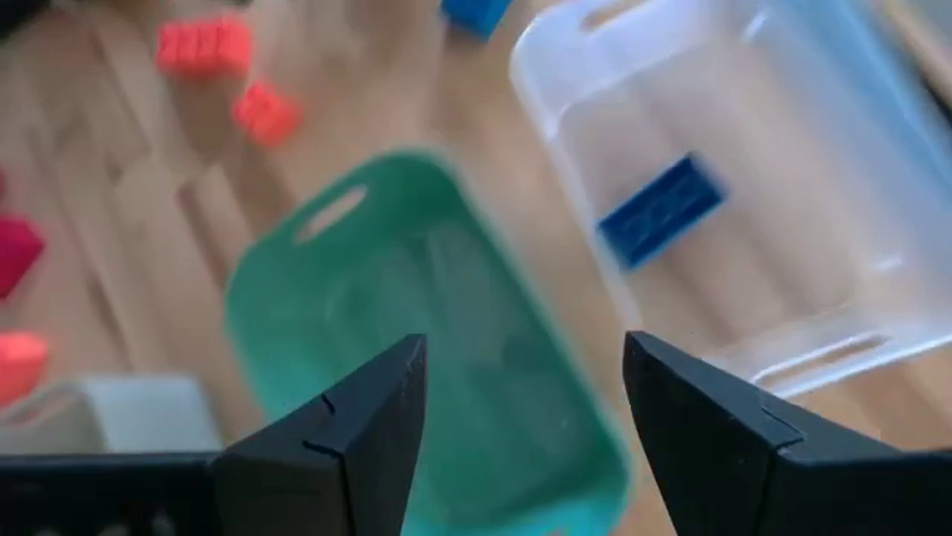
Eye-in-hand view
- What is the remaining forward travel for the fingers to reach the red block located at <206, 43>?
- The forward distance from the fingertips along the gripper's pointing direction to the red block located at <206, 43> is 28.0 cm.
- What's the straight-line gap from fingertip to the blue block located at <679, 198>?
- The blue block located at <679, 198> sits 18.5 cm from the gripper's fingertips.
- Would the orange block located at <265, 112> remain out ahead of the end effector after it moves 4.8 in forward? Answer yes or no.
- yes
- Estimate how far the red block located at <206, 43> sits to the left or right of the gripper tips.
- The arm's lateral step to align the jaws with the red block located at <206, 43> is 21.0 cm left.
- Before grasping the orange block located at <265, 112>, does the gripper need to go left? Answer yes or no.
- yes
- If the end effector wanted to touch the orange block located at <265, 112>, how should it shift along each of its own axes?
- The fingertips will meet the orange block located at <265, 112> after a gripper-frame move of 15.9 cm left, 4.1 cm up and 24.5 cm forward.
